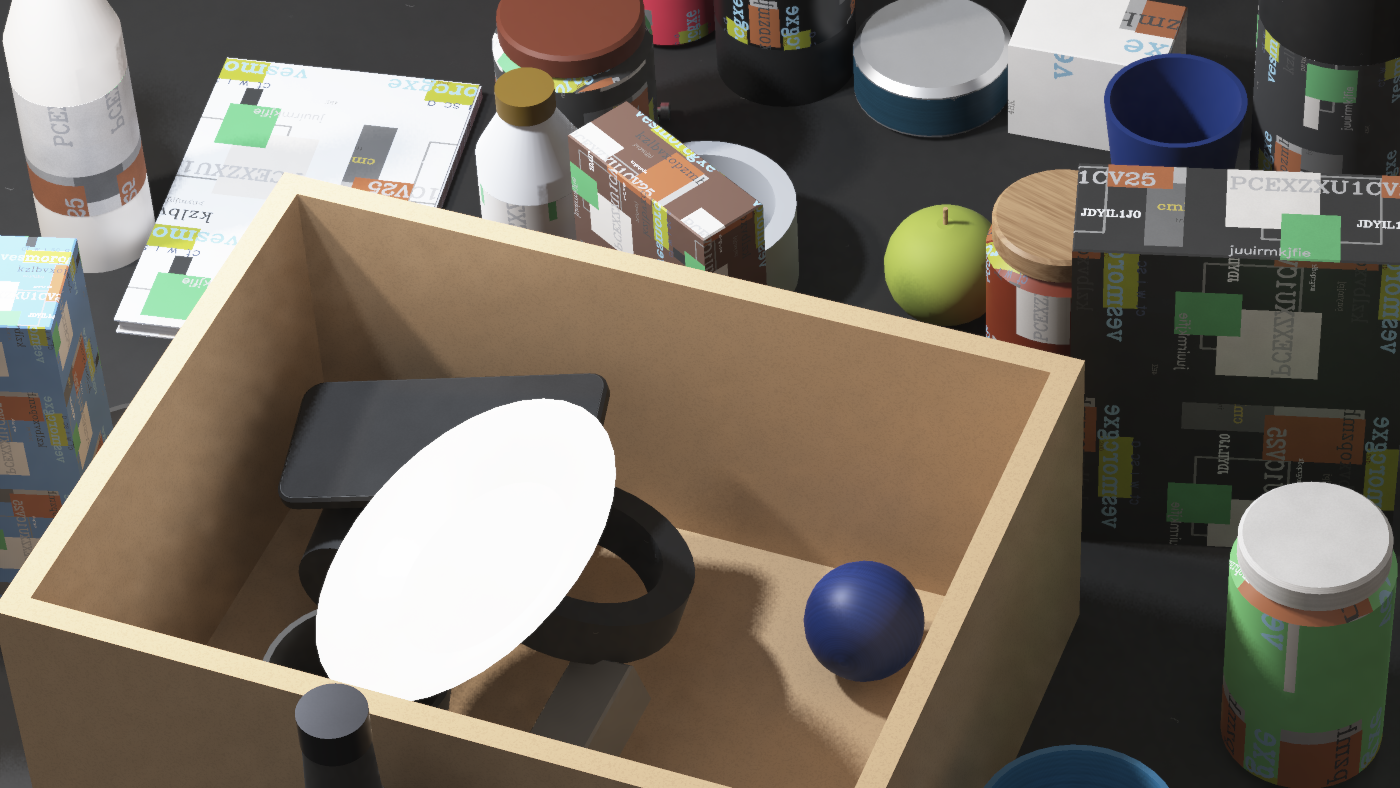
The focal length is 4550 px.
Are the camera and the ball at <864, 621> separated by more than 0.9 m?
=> yes
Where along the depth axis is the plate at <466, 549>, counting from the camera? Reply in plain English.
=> The z-distance from the camera to the plate at <466, 549> is 2.08 m.
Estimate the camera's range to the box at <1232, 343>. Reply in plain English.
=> The distance between the lens and the box at <1232, 343> is 2.11 m.
